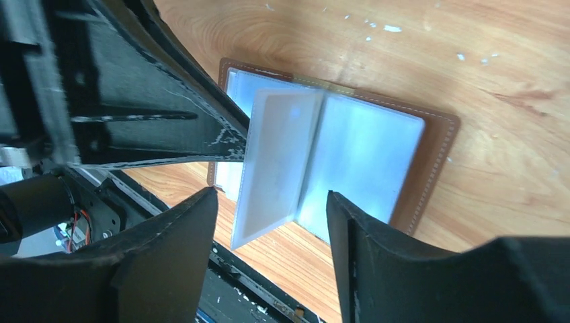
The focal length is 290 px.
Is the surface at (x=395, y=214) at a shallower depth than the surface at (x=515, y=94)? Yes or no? no
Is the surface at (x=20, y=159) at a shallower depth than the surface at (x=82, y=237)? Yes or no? yes
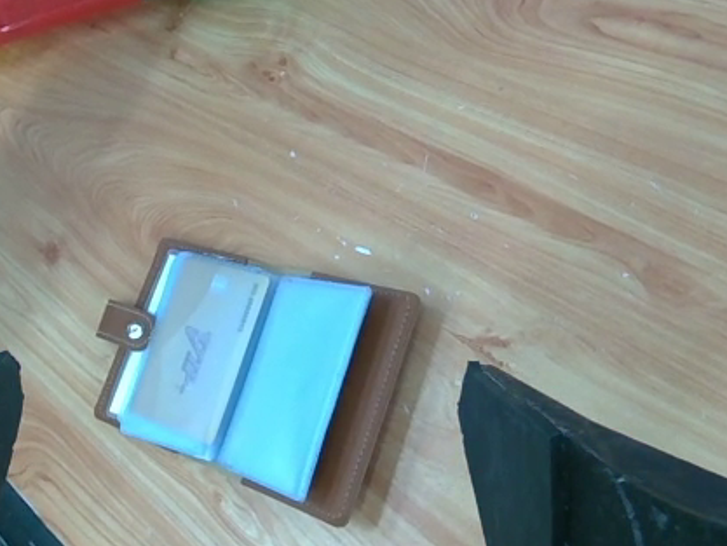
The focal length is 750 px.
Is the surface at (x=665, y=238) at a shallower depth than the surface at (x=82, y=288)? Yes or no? yes
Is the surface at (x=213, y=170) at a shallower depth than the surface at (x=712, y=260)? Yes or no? no
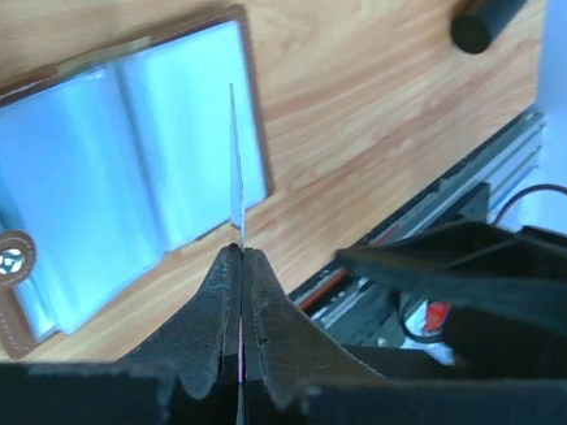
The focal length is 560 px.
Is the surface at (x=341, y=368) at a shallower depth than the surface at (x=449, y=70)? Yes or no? yes
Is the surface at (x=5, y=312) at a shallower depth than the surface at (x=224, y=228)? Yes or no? yes
